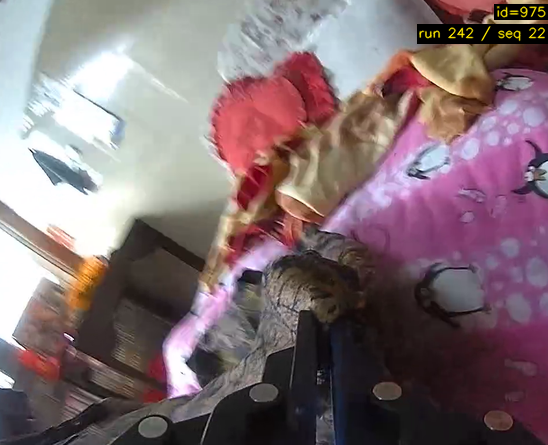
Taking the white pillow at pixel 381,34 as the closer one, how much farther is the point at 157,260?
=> 1306 millimetres.
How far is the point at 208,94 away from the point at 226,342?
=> 1095 millimetres.
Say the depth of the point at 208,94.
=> 1324 millimetres.
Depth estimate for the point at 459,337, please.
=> 214 millimetres.
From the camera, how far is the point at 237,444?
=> 63 millimetres.
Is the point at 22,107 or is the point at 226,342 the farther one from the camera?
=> The point at 22,107.
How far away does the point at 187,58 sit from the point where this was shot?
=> 1235 millimetres.
